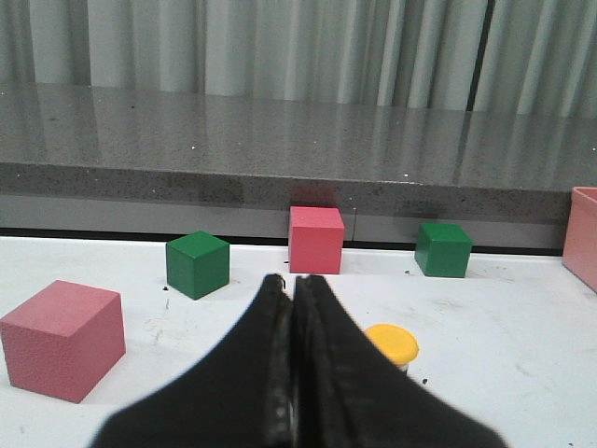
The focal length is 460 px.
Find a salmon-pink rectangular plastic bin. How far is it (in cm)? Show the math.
Location: (581, 235)
Opposite edges: (579, 187), (579, 277)
Apparent span = 277 - 187 = 90 px
Actual span: about 11.1 cm
Distance from the camera = focal length * actual span / apparent span = 460 * 11.1 / 90 = 56.7 cm
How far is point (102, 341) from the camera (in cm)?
35.0
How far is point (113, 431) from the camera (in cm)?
5.5
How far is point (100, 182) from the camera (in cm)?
55.6
